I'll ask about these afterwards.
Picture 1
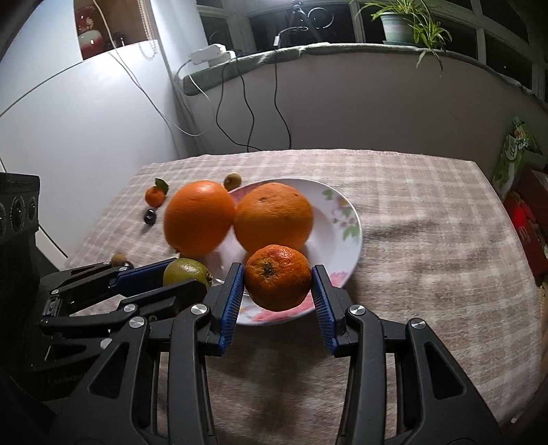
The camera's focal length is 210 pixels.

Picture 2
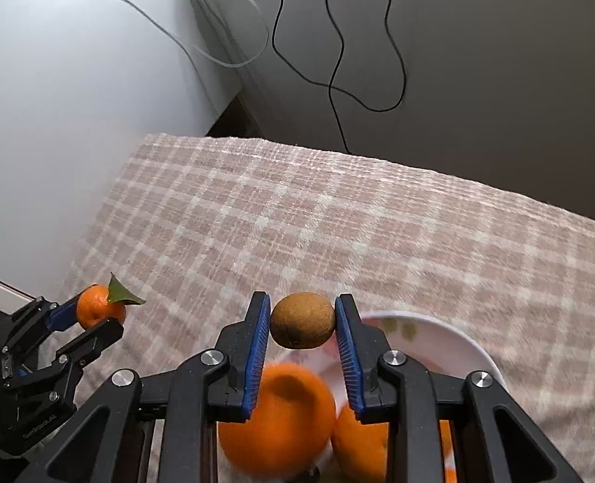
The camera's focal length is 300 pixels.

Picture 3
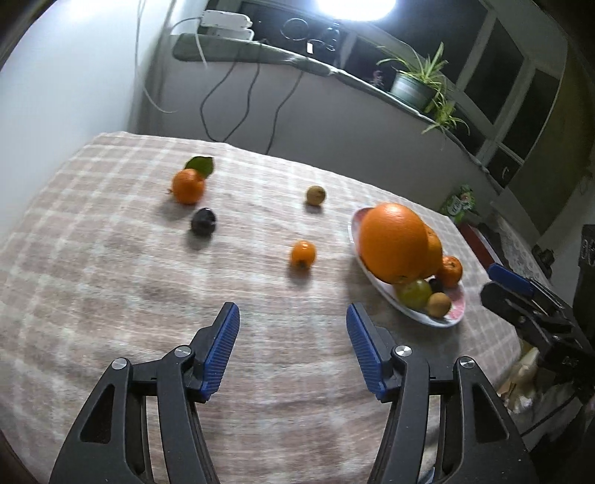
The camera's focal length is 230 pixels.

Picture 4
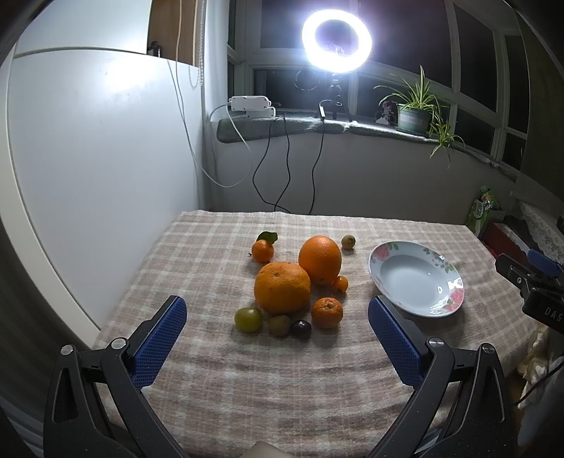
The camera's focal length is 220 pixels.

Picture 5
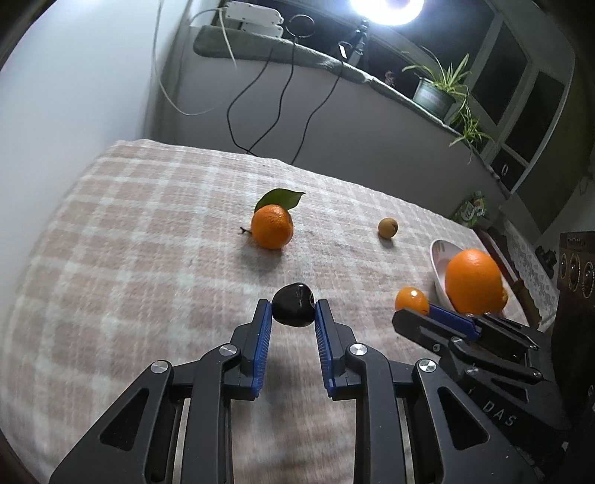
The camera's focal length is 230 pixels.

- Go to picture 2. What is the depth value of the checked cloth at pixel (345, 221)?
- That's 25.9 centimeters.
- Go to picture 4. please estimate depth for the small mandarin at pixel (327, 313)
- Roughly 24.1 centimeters.
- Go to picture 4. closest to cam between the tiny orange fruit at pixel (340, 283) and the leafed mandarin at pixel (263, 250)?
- The tiny orange fruit, I think.
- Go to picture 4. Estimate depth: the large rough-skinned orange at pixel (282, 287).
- Maybe 25.1 centimeters.
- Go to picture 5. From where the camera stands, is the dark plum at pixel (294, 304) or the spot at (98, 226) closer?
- the dark plum at pixel (294, 304)
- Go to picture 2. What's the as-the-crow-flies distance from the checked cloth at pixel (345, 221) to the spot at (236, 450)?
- Around 19.9 centimeters.
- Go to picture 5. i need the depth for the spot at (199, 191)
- Approximately 21.4 centimeters.
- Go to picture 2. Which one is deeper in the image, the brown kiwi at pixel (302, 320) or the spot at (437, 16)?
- It's the spot at (437, 16).
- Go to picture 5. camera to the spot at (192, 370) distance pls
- It's roughly 7.0 centimeters from the lens.
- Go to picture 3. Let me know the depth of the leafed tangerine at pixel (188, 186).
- Estimated at 20.5 centimeters.
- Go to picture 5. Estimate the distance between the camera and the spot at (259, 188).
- Its depth is about 25.2 centimeters.
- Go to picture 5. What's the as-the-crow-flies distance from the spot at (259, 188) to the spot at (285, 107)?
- Straight line: 34.4 centimeters.
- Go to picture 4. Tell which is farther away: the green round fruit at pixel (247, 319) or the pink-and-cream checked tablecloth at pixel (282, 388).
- The green round fruit, by depth.
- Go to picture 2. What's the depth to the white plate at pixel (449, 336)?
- Approximately 16.4 centimeters.
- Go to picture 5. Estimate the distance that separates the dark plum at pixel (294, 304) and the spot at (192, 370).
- I get 6.5 centimeters.
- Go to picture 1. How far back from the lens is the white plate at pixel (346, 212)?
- That's 19.8 centimeters.
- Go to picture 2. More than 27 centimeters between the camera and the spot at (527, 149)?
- yes
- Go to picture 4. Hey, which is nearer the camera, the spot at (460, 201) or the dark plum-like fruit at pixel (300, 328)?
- The dark plum-like fruit at pixel (300, 328) is closer to the camera.
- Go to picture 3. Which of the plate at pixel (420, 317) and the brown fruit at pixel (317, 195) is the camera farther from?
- The brown fruit is farther.
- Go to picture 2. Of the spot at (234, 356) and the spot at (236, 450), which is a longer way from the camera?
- The spot at (236, 450) is more distant.
